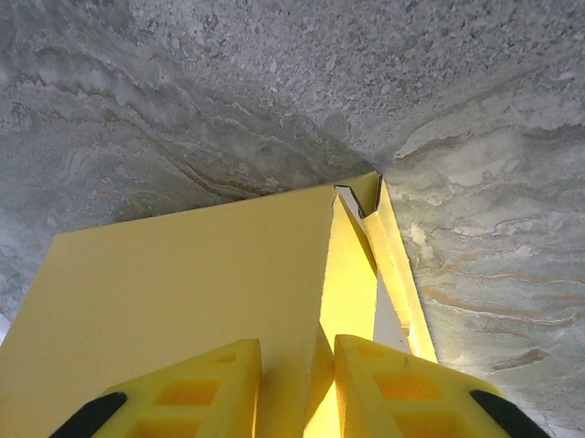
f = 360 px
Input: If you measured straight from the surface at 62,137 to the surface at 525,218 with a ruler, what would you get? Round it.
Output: 25 centimeters
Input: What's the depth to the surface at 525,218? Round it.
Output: 12 centimeters
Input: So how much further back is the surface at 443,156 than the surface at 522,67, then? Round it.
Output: 2 centimeters
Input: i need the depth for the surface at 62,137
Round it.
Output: 22 centimeters
